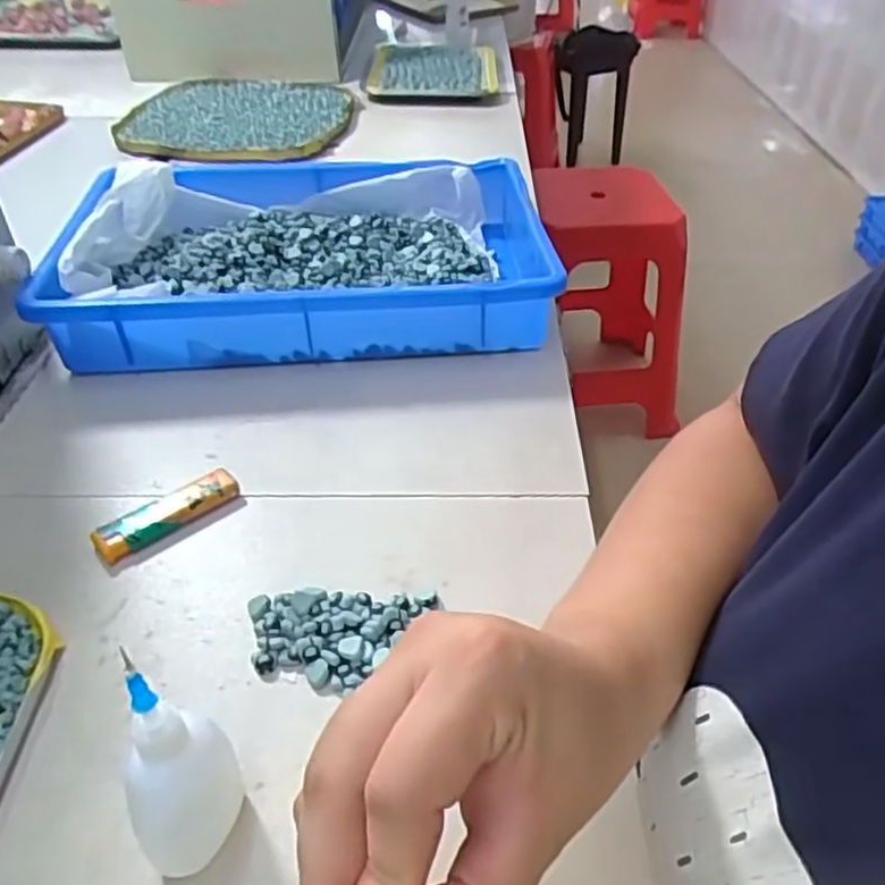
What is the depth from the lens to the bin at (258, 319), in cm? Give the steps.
Edges: (16, 299), (565, 271)
True size parallel to the image plane ~ 43.6 cm
Apparent size = sqrt((565 - 16)**2 + (299 - 271)**2) = 550 px
Focal length ~ 760 px
Depth = focal length * true size / apparent size = 760 * 43.6 / 550 = 60.2 cm
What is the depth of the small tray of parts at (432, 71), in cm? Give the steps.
Edges: (368, 73), (498, 73)
True size parallel to the image plane ~ 18.4 cm
Apparent size = 498 - 368 = 130 px
Depth = focal length * true size / apparent size = 760 * 18.4 / 130 = 107.6 cm
